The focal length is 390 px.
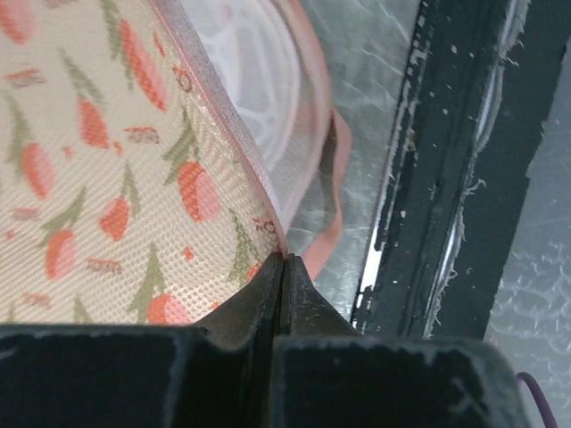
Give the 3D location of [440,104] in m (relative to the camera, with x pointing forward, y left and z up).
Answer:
(0.264, -0.109, 0.076)

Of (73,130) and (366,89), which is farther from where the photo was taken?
(366,89)

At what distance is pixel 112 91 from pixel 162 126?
3.9 cm

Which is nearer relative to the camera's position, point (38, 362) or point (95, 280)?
point (38, 362)

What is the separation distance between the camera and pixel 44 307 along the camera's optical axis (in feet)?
0.784

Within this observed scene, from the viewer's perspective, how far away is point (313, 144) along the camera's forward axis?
26.1 cm

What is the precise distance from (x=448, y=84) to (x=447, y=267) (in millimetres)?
136

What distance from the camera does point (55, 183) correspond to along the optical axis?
0.231 metres

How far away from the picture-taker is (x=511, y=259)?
0.987 feet

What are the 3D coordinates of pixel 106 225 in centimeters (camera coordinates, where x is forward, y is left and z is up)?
(22.2, 10.1, -0.6)

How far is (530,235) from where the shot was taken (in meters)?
0.298

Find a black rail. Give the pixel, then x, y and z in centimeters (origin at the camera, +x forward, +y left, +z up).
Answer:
(434, 178), at (27.7, -11.0, 2.6)

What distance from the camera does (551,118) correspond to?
0.901 feet

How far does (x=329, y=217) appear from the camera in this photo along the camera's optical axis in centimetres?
27.6

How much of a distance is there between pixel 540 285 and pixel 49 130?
0.376 m

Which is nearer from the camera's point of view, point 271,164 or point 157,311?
point 157,311

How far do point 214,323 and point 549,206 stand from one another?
0.310m

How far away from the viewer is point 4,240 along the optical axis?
0.804 ft
